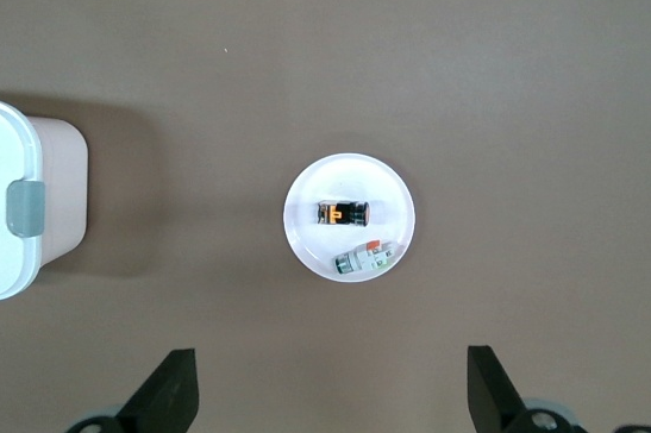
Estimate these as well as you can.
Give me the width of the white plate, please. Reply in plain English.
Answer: The estimated width of the white plate is 18.5 cm.
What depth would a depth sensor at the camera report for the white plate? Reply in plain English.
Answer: The z-distance from the camera to the white plate is 65.3 cm.
